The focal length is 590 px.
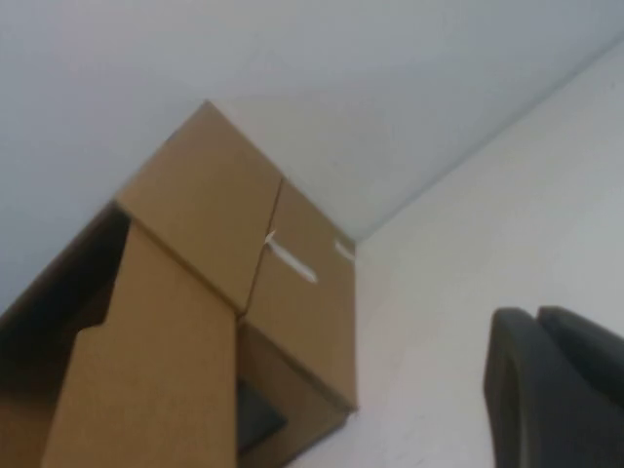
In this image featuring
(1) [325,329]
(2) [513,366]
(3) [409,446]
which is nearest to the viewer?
(2) [513,366]

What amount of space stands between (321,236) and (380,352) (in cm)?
22.9

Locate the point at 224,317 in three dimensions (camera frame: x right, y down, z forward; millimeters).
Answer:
(-66, 64, 487)

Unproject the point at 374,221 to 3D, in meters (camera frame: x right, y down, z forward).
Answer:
(0.098, -0.026, 0.815)

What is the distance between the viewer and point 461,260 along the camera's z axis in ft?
1.912

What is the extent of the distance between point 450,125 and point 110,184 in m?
0.451

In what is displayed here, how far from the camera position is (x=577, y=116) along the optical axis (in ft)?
2.128

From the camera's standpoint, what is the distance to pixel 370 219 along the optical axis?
814 millimetres

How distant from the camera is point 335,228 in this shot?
0.814m

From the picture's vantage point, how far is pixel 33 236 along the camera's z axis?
2.692 ft

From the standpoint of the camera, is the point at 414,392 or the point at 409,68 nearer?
the point at 414,392

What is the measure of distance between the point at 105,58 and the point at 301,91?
0.778 ft

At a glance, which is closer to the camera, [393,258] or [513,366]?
[513,366]

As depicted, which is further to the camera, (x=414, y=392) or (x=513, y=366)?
(x=414, y=392)

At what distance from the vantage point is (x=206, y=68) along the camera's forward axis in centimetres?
71.8

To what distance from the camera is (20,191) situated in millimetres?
787

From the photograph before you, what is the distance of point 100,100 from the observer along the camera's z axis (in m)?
0.733

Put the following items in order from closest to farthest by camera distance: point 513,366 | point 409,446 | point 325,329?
point 513,366 → point 409,446 → point 325,329

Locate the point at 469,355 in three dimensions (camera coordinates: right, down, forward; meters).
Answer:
(0.129, 0.090, 0.463)

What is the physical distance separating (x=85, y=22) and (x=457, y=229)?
19.17 inches

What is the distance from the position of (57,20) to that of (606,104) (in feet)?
2.020

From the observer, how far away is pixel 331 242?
0.766 meters

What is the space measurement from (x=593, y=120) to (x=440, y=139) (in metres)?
0.193
